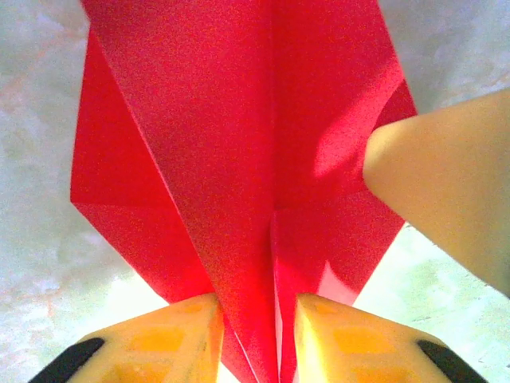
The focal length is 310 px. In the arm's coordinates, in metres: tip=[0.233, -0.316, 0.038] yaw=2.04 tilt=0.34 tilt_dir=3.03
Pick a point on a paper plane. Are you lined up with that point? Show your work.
Paper plane: at (239, 159)
Going straight down, the gripper lands at: (258, 289)
Gap right in the image ≈ -0.006 m
Gap up in the image ≈ 0.039 m
Image right, in the arm's axes = (cos(yaw), sin(yaw)) = (cos(2.04), sin(2.04)) = (-0.452, 0.892)
Image up, in the arm's axes = (-sin(yaw), cos(yaw)) = (-0.892, -0.452)
Move = gap right × image right + gap up × image up = -0.006 × (-0.452, 0.892) + 0.039 × (-0.892, -0.452) = (-0.032, -0.023) m
Goal = tip + move = (0.233, -0.316) + (-0.032, -0.023) = (0.201, -0.339) m
Distance to move = √((-0.032)² + (-0.023)²) = 0.039 m
Lined up (within 0.02 m)? 0.039 ≥ 0.02, so no
